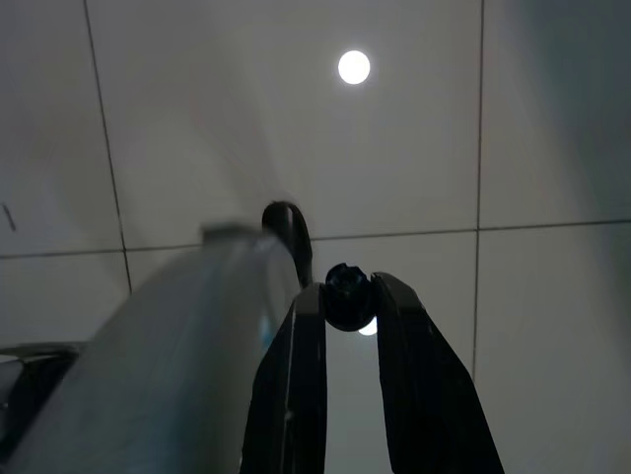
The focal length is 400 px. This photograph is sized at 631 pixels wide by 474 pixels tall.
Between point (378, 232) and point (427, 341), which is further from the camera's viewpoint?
point (378, 232)

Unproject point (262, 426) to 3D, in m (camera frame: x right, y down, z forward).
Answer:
(-0.009, 0.033, 0.068)

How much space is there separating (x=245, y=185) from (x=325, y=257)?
164 millimetres

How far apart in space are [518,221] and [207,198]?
474 mm

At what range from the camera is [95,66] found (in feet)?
1.915

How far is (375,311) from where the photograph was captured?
0.107 metres

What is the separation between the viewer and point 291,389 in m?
0.070

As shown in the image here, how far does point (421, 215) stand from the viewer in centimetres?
60.6

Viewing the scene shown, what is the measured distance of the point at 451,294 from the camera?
0.622m

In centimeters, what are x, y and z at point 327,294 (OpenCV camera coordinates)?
(0.3, 1.6, 10.6)

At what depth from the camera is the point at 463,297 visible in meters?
0.623

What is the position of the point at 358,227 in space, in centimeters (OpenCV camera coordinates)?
(6.5, -0.7, 60.8)

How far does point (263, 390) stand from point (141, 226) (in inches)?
23.64

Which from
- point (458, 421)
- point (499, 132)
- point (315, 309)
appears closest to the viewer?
point (458, 421)

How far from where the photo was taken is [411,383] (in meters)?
0.072

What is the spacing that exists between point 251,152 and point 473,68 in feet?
1.133

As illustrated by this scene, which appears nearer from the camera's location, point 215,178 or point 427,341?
point 427,341

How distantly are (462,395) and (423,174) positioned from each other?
0.559 metres

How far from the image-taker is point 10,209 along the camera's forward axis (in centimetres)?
61.8

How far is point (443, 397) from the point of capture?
6.9 cm

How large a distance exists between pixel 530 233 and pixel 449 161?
6.71 inches

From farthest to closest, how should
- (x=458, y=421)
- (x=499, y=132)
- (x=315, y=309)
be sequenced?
(x=499, y=132) → (x=315, y=309) → (x=458, y=421)
